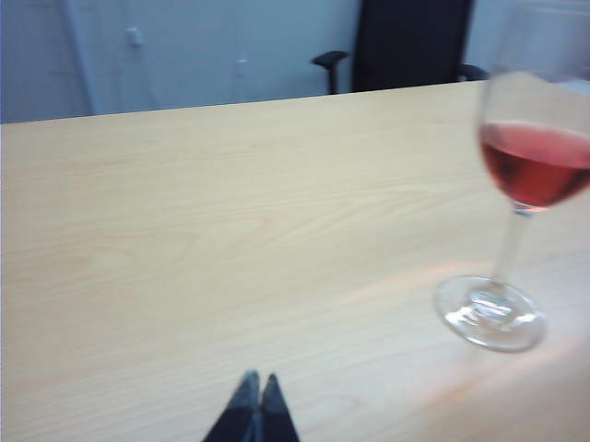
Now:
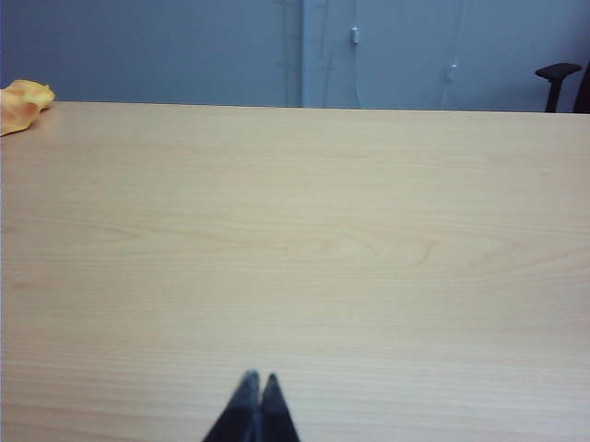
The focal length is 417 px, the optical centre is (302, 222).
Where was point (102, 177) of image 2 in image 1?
out of view
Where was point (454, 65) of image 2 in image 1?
[242, 60]
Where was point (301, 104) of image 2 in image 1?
[91, 111]
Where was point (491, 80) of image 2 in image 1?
[278, 71]
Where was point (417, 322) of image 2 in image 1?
[172, 317]
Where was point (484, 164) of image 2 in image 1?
[248, 152]
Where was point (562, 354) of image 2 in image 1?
[300, 307]
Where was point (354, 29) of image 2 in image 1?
[131, 31]
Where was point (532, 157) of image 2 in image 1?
[289, 139]
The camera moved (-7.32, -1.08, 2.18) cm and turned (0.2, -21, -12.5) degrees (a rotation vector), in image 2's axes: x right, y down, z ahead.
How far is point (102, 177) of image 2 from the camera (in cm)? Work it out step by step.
In image 1: out of view, so can't triangulate
Depth by eye ≈ 47.7 cm
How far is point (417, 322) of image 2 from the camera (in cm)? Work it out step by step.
In image 1: (172, 317)
Lens distortion: small
Without the rotation = (172, 317) rotated by (-0.2, 21, 12.5) degrees = (311, 301)
Disparity in x = 311 - 417 = -106 px
Pixels from centre = 311 - 302 = 9 px
Depth = (focal length * move right - pixels from centre * move ahead) / disparity = (417 * (-7.32) - 9 * 2.18) / (-106) = (-3052.44 - 19.62) / (-106) = -3072.06 / (-106) = 29.0 cm
